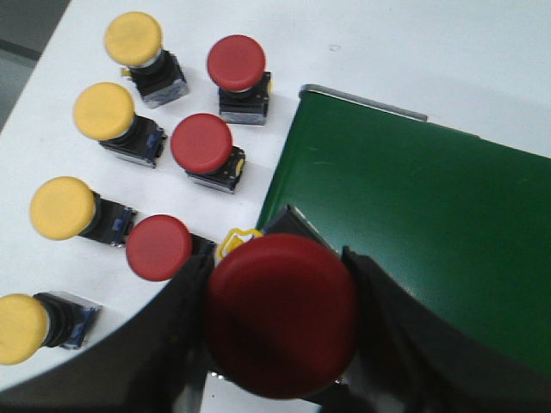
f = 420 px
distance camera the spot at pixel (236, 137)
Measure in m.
The estimated depth of the spot at pixel (236, 137) from the camera is 0.335 m.
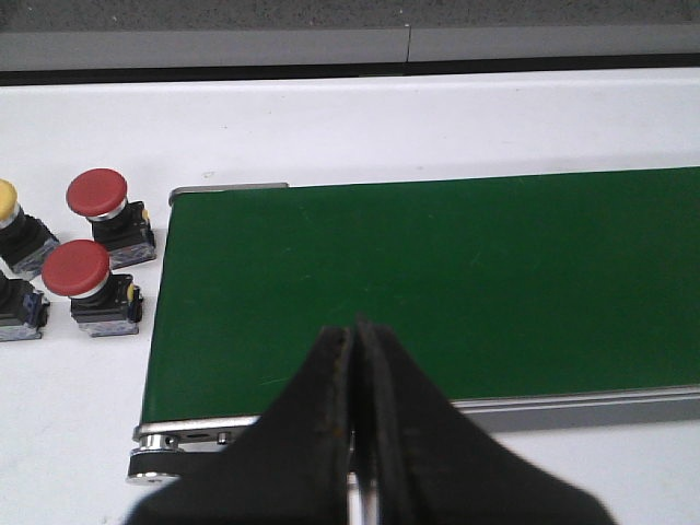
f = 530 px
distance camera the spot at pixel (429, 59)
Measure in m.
The estimated depth of the spot at pixel (429, 59) from the camera is 0.519 m.
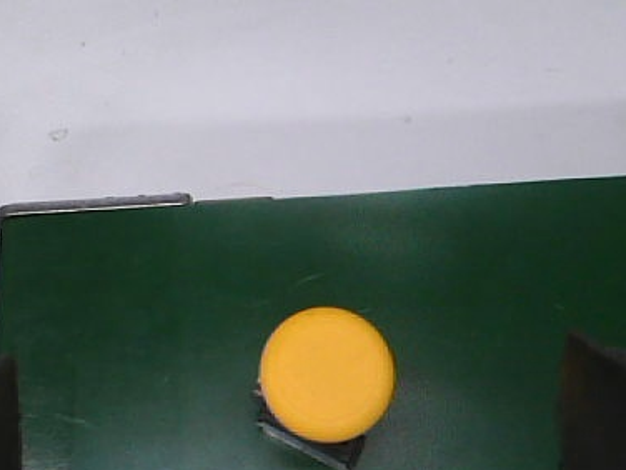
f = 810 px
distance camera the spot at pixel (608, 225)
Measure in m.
The estimated depth of the spot at pixel (608, 225) from the camera is 0.327 m.
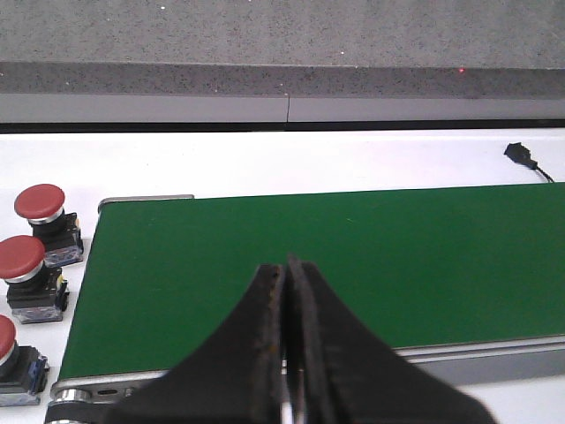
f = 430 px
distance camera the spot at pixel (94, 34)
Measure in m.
The estimated depth of the spot at pixel (94, 34) from the camera is 0.522 m.
